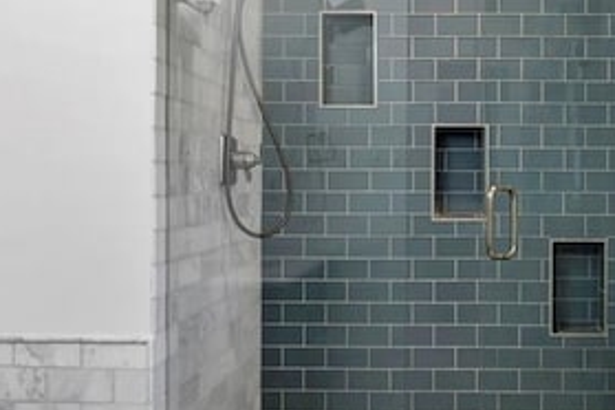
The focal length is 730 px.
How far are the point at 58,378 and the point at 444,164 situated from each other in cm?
125

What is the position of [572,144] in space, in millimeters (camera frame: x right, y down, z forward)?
(868, -199, 2283)

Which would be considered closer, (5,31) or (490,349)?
(5,31)

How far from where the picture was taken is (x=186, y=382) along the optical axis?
6.73 feet

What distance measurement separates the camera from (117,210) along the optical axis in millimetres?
1934

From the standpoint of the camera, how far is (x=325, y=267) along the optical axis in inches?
82.4

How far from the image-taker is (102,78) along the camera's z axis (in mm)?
1926

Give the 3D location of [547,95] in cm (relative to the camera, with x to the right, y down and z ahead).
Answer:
(80, -36, 231)

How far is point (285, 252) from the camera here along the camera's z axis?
6.85ft

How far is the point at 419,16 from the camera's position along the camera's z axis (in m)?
2.44

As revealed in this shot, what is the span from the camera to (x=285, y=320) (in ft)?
7.00

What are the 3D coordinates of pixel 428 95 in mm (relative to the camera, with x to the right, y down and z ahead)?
(397, -355, 2333)

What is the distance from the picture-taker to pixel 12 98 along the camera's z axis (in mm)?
1976

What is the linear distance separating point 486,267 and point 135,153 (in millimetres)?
1177

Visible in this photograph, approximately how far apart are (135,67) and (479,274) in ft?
4.12

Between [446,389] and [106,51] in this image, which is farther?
[446,389]

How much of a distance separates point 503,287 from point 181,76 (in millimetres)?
1237

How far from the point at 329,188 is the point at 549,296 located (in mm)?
883

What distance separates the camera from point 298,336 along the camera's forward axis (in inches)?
83.6

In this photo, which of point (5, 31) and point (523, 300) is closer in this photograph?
point (5, 31)

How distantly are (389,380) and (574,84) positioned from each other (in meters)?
1.11
